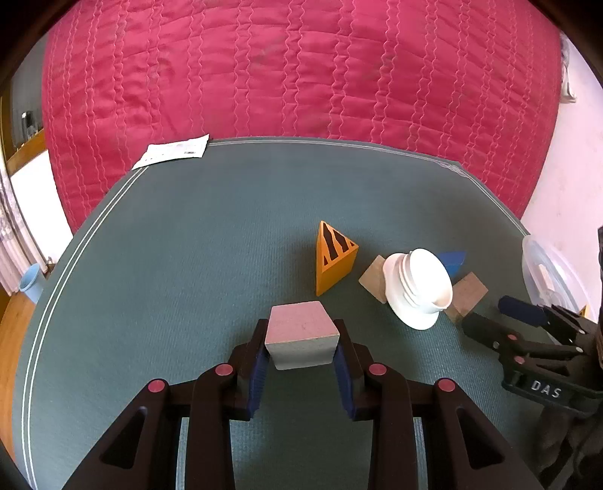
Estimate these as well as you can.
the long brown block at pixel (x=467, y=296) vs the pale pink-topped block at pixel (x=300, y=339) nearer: The pale pink-topped block
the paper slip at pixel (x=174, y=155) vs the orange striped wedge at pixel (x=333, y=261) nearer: The orange striped wedge
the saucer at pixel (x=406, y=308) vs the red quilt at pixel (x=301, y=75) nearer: The saucer
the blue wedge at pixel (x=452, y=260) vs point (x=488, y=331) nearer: Point (x=488, y=331)
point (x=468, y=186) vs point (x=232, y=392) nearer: Point (x=232, y=392)
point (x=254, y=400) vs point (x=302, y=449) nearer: Point (x=254, y=400)
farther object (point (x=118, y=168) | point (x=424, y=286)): Point (x=118, y=168)
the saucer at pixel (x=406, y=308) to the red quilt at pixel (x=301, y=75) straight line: 465 mm
